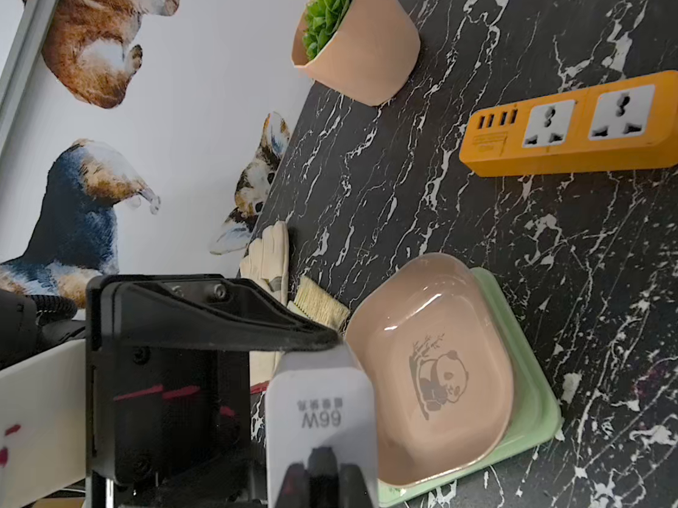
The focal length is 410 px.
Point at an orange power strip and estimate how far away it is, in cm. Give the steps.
Pixel: (604, 128)
Edge pixels: (570, 92), (587, 171)
Size in the image = sqrt((587 - 570)^2 + (171 - 92)^2) = 81 px
Real size ≈ 5.7 cm
Distance = focal length * real size / size in the image = 410 * 5.7 / 81 = 28.9 cm
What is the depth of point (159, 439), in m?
0.153
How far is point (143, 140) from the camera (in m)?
0.724
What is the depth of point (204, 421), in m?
0.174
